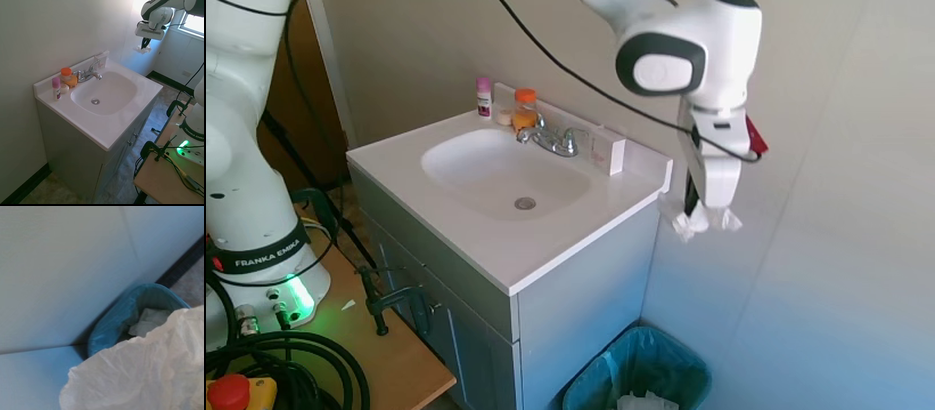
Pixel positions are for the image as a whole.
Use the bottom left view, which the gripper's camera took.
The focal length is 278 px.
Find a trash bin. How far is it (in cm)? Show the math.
Location: (111, 325)
Edges: (92, 332), (173, 292)
Span in the image = √((173 - 92)² + (332 - 292)²) = 90 px
True span ≈ 22.6 cm
Distance = focal length · true span / span in the image = 278 · 22.6 / 90 = 69.8 cm
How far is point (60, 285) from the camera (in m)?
0.418
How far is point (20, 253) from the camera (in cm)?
28.9
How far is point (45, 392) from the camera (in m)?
0.473
